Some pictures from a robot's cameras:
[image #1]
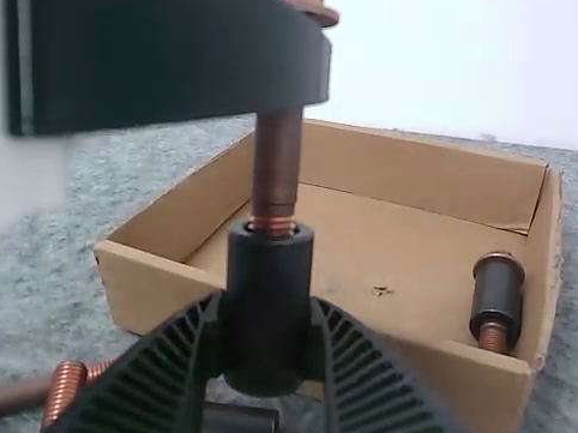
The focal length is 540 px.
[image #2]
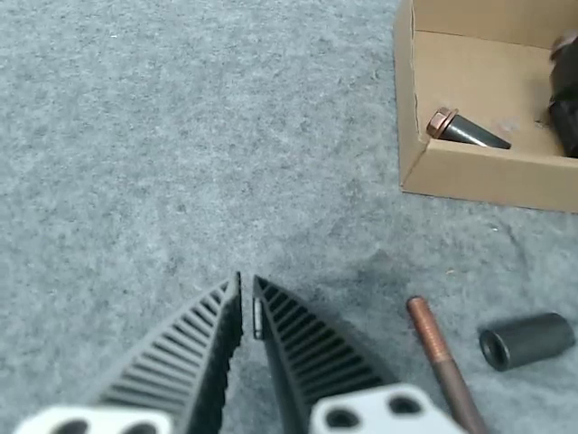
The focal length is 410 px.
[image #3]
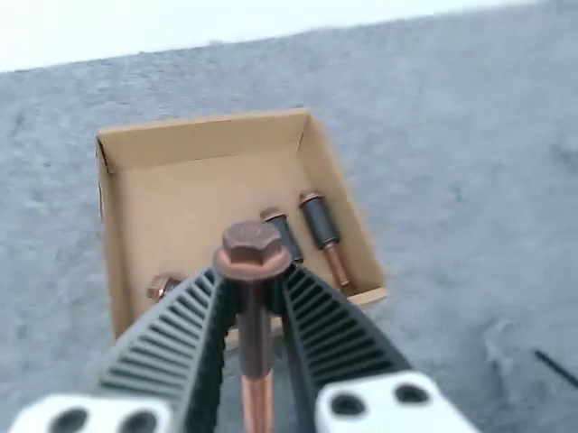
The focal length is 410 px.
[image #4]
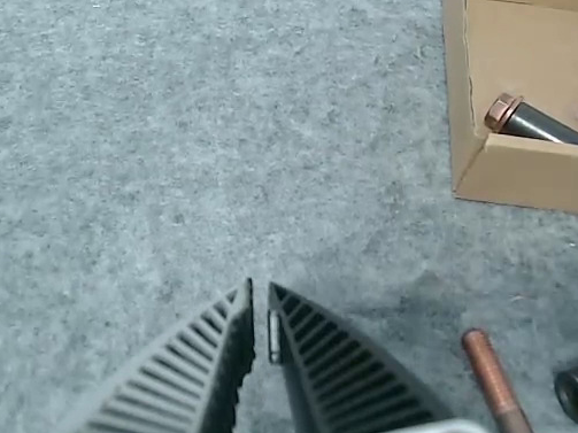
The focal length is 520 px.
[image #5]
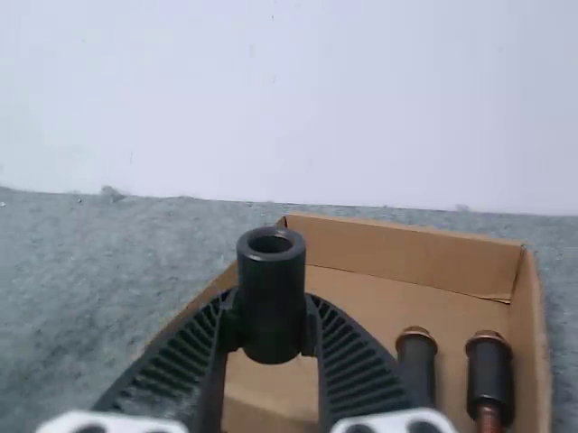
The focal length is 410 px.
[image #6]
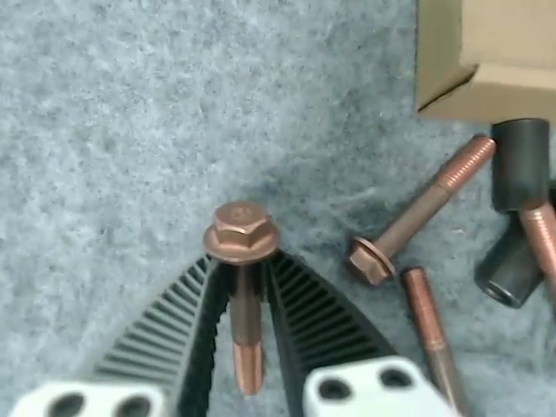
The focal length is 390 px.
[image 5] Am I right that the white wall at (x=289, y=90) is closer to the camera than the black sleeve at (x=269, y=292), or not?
no
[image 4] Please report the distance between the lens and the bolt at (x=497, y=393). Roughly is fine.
~17 centimetres
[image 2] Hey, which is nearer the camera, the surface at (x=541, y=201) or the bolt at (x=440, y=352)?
the bolt at (x=440, y=352)
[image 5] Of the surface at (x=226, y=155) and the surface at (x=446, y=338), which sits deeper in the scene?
the surface at (x=226, y=155)
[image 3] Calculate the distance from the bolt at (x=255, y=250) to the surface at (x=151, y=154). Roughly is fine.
~22 centimetres
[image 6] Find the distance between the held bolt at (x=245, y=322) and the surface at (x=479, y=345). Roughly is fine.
~9 centimetres
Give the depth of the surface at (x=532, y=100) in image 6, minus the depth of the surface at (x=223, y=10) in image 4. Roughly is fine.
-17 centimetres
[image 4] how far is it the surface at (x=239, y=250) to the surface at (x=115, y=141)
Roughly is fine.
~8 centimetres
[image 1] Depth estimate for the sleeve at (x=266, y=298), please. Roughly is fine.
~11 centimetres
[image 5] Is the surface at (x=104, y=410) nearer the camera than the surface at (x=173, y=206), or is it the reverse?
the surface at (x=104, y=410)
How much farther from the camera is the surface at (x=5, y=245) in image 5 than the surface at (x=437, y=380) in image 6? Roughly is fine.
26 centimetres
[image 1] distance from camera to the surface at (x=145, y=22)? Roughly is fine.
~6 centimetres
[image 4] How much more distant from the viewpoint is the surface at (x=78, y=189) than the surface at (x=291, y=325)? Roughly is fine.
~11 centimetres
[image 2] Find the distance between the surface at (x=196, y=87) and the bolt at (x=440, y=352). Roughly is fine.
~21 centimetres
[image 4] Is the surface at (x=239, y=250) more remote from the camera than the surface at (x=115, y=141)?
no
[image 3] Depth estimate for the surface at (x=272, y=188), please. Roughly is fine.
~32 centimetres
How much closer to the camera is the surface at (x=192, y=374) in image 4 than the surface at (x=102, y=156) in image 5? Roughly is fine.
38 centimetres
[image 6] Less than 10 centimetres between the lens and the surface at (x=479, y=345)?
no
